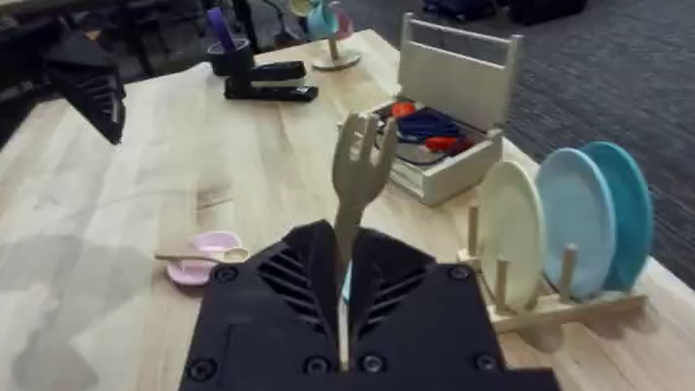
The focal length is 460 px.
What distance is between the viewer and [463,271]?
0.468 ft

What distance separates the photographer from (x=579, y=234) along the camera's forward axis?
0.347 meters

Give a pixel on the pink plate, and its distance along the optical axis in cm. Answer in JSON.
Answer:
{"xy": [194, 271], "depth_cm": 46.9}

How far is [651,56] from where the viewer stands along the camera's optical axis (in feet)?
9.180

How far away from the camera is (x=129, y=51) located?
4.413m

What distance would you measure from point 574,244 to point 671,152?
6.774ft

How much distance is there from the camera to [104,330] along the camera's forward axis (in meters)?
0.427

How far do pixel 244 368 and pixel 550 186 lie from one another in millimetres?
336

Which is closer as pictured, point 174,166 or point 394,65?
point 174,166

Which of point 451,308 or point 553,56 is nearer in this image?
point 451,308

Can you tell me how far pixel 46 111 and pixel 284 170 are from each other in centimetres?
65.3

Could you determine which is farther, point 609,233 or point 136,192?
point 136,192

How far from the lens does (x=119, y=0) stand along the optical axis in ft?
6.780

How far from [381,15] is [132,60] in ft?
7.896

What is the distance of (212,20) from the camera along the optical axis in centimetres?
92.7

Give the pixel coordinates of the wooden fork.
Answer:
(356,184)

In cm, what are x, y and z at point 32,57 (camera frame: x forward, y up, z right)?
(35.8, 10.8, -24.7)

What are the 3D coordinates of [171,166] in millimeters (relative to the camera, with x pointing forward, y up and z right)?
(679, 43, -260)

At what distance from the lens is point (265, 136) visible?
2.356 ft
